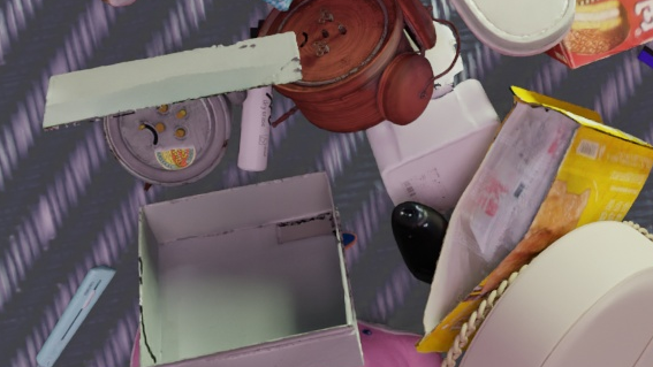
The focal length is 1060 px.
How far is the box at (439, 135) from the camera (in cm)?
88.1
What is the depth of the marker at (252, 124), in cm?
88.2
